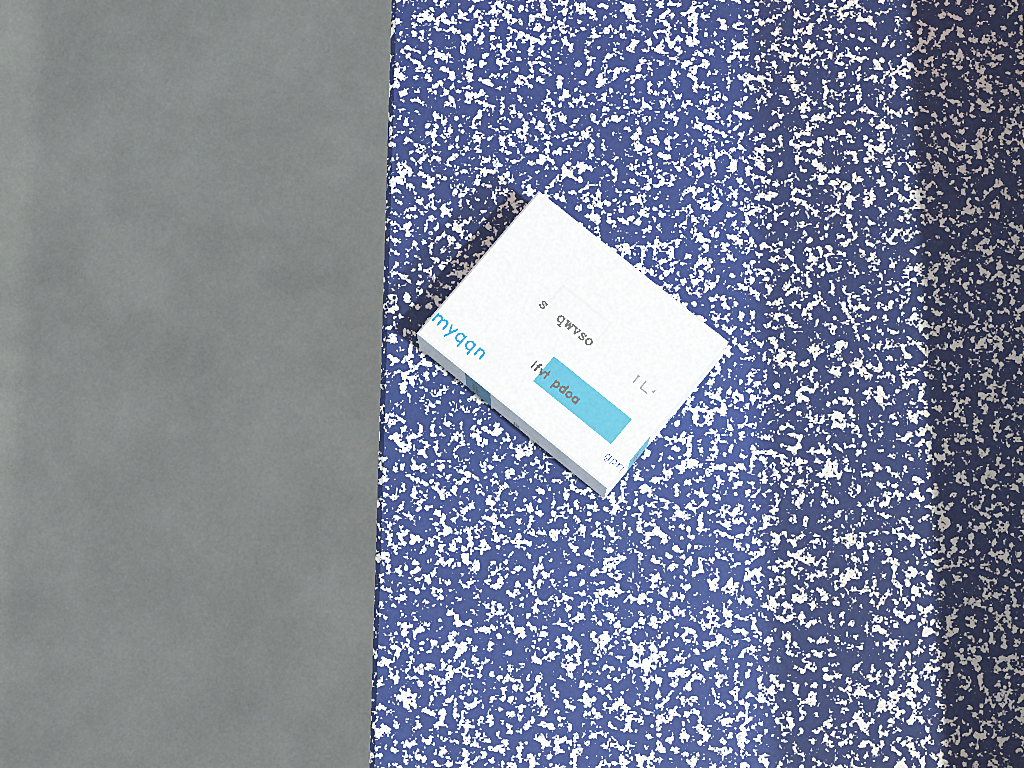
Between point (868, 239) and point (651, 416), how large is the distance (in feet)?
0.371

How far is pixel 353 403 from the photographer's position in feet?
5.044

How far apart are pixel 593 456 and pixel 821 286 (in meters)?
0.113

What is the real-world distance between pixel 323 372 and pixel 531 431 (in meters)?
0.726

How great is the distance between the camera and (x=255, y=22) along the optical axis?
1591 mm

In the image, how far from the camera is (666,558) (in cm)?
83.6

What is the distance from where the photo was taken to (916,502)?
2.754 feet

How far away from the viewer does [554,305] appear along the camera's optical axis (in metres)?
0.828

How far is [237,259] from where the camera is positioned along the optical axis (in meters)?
1.557

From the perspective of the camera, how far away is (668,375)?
0.822m

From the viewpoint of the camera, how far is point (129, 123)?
62.08 inches

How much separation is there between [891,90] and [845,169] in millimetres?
36

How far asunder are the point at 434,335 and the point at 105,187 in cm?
79.1

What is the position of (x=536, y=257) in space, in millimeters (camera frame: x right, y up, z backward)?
(9, 46, -831)

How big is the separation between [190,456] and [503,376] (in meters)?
0.740

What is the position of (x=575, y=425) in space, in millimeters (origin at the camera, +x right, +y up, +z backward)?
(23, -15, -819)

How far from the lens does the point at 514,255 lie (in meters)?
0.831

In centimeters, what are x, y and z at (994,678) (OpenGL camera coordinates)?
(17.3, -10.6, -82.7)
